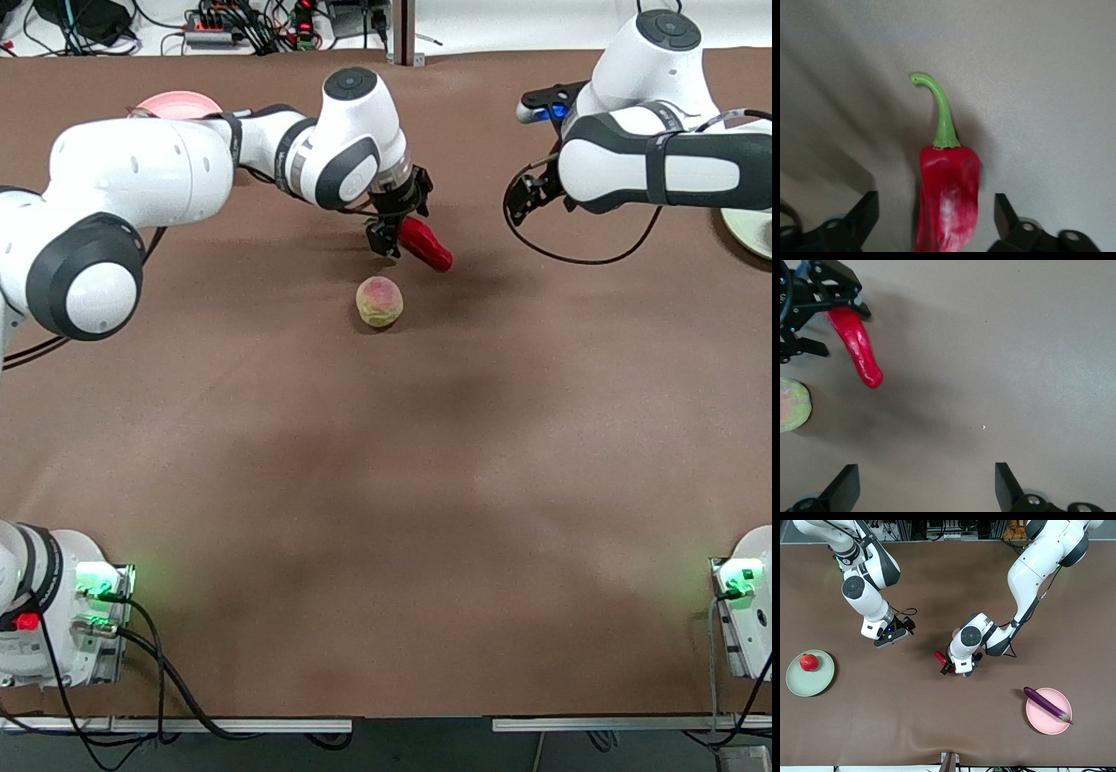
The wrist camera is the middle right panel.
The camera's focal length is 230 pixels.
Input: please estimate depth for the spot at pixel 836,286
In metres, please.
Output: 0.260 metres
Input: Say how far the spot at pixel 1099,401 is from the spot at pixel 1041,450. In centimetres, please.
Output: 9.4 centimetres
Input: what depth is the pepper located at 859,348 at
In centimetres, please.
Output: 30.2 centimetres
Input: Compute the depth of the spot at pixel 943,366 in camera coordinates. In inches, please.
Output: 12.5 inches
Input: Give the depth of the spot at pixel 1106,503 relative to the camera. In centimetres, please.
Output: 29.0 centimetres
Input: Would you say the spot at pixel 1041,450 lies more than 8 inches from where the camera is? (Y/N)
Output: Y
